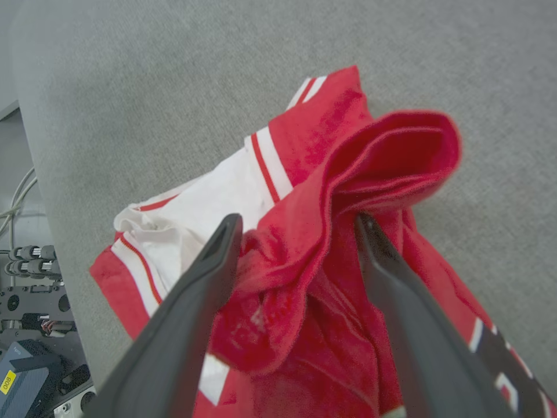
[INFO] pixel (325, 107) z distance from camera (centimetres): 14.3
[INFO] pixel (340, 96) or pixel (211, 100) farther away: pixel (211, 100)
[INFO] camera range to pixel (302, 150) (centimetres): 14.2
[INFO] estimated 3D distance, pixel (302, 150) to pixel (51, 285) (centimetres): 47.8
[INFO] depth of pixel (51, 285) (centimetres): 43.3
[INFO] estimated depth of pixel (17, 306) (centimetres): 45.0
